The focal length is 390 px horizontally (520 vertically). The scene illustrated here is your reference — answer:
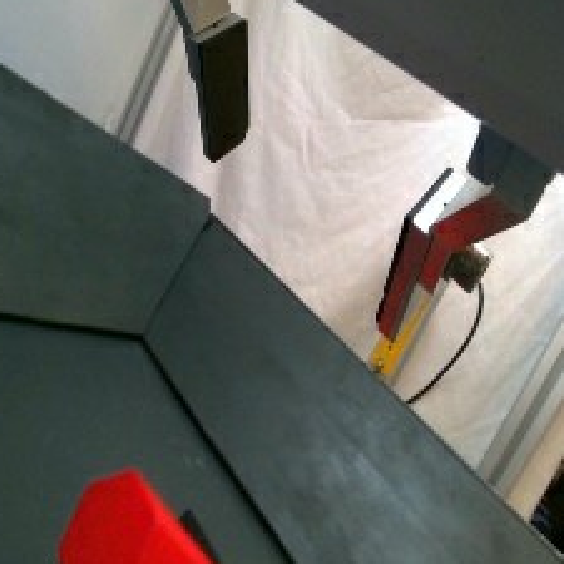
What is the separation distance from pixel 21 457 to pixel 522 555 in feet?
1.526

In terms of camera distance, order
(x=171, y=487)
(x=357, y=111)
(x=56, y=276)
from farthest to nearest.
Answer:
(x=357, y=111)
(x=56, y=276)
(x=171, y=487)

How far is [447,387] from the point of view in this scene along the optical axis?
55.4 centimetres

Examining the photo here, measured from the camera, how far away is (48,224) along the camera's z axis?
44.5 centimetres

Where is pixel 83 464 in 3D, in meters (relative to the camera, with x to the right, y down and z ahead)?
(-0.168, 0.117, 0.325)

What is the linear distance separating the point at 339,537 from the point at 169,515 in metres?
0.276

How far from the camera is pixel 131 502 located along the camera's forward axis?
15.7cm

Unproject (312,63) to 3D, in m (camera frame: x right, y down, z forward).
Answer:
(0.060, -0.325, 0.787)

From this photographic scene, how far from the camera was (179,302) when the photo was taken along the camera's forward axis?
57.9 centimetres

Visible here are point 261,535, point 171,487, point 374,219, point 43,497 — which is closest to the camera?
point 43,497

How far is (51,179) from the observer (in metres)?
0.455

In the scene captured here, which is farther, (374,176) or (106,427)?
(374,176)

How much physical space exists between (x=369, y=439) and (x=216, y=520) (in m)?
0.189

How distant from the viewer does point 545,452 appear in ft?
1.551

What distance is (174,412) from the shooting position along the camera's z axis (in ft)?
1.533

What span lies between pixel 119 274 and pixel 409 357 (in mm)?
423

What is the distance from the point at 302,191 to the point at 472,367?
37.1 centimetres

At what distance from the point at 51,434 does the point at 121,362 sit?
154 mm

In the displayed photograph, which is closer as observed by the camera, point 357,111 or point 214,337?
point 214,337

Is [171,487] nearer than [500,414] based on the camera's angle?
Yes

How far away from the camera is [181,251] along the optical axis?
0.626 meters

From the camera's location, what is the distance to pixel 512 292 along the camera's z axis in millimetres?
532

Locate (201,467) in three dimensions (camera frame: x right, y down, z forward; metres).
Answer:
(-0.088, 0.152, 0.422)
